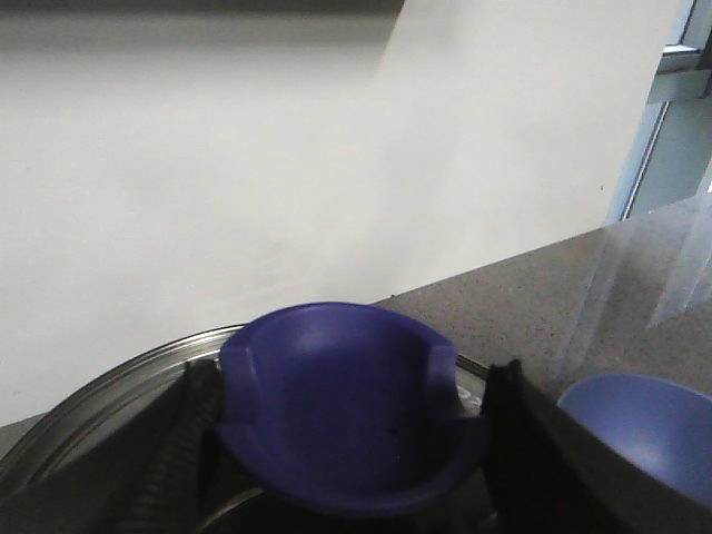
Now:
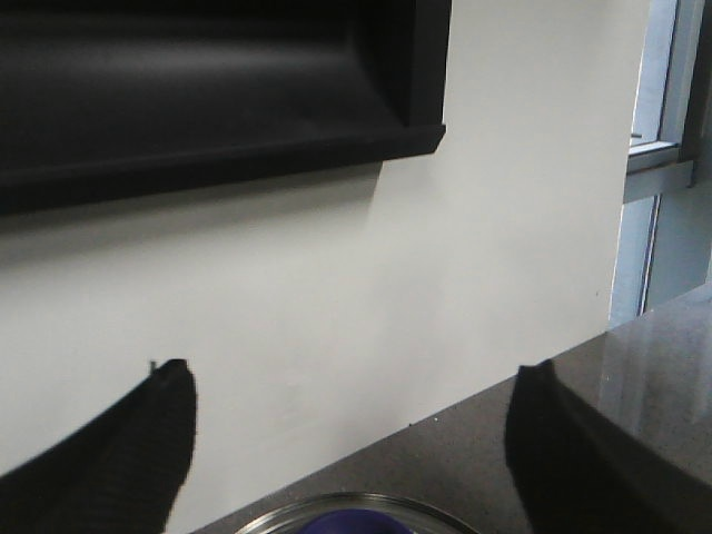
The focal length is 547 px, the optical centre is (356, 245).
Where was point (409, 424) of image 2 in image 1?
[392, 295]
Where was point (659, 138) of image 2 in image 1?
[681, 41]
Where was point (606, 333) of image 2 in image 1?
[602, 229]
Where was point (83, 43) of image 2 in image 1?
out of view
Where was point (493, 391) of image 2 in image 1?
[481, 272]
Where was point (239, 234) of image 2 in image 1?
[234, 60]
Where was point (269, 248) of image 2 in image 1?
[267, 83]
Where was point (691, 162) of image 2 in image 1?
[708, 72]
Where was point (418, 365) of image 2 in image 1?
[411, 238]
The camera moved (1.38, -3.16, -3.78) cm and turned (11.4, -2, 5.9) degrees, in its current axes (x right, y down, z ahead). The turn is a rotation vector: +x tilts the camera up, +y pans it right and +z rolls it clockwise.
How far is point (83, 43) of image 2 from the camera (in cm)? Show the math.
Same point in image 1: out of view, so can't triangulate
Depth by eye ≈ 30.5 cm
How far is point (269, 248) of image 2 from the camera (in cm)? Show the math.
Same point in image 1: (267, 83)
Lens distortion: small
Corrected for the turn = (267, 83) rotated by (-11.4, 2, -5.9) degrees = (279, 205)
Parallax in y = 205 − 248 = -43 px
Pixels from centre = 205 − 245 = -40 px
Depth = (focal length × move down − pixels from centre × move ahead) ÷ parallax = (547 × (-3.16) − (-40) × (-3.78)) ÷ (-43) = (-1728.52 − 151.2) ÷ (-43) = -1879.72 ÷ (-43) = 43.7 cm
